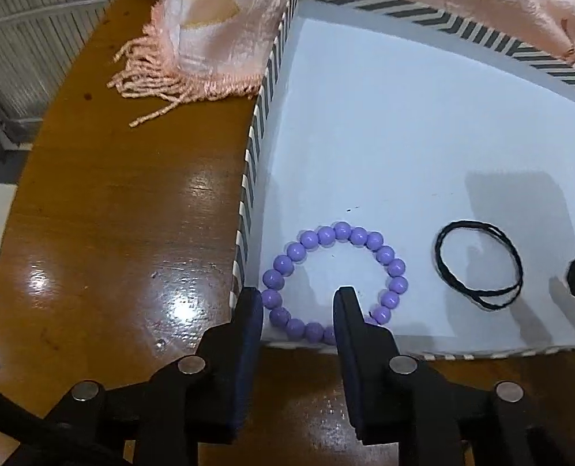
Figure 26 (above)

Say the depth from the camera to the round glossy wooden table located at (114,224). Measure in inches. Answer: 7.2 inches or so.
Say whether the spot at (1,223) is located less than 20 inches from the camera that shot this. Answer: No.
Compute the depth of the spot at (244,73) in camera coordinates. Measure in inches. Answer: The depth is 8.3 inches.
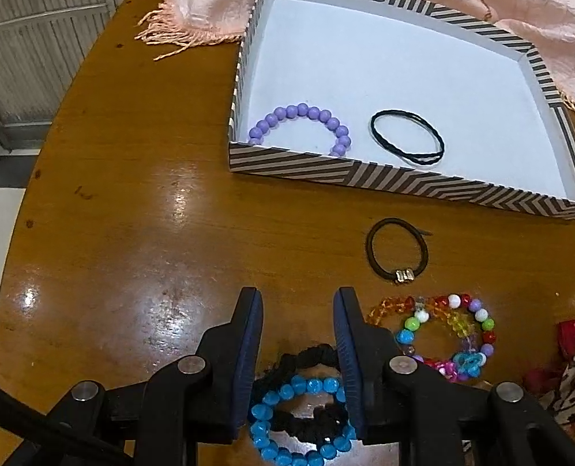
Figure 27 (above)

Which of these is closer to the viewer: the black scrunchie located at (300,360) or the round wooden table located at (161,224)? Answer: The black scrunchie sits closer.
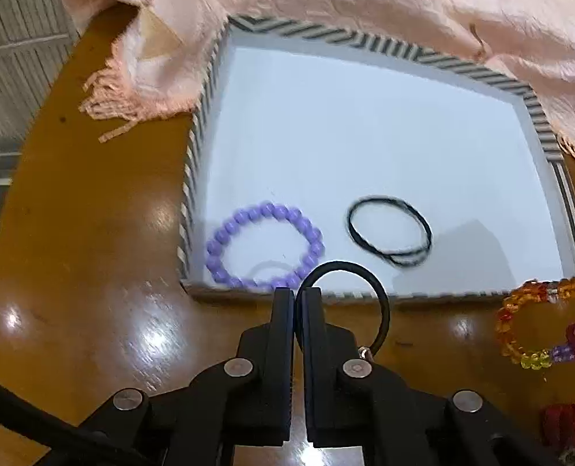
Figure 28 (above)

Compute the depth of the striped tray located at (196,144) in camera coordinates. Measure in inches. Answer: I'd say 8.4 inches.
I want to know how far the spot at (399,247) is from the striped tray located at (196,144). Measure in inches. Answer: Roughly 6.1 inches in a straight line.
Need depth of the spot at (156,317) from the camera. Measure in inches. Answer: Approximately 8.0 inches.
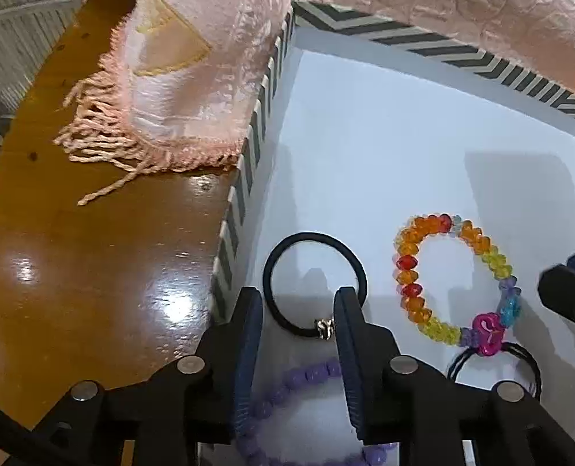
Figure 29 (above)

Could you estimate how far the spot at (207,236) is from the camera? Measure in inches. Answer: 6.3 inches from the camera.
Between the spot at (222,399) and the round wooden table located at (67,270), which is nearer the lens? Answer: The spot at (222,399) is in front.
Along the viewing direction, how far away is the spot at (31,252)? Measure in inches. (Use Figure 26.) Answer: It's roughly 6.8 inches from the lens.
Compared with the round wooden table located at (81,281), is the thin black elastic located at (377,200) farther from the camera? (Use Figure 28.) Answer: Yes.
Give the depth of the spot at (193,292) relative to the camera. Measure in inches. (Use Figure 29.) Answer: It's roughly 6.0 inches from the lens.
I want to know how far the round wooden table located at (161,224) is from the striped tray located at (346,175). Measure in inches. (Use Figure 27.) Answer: approx 4.9 inches
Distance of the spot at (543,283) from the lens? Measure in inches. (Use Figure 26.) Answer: Depth: 7.4 inches.
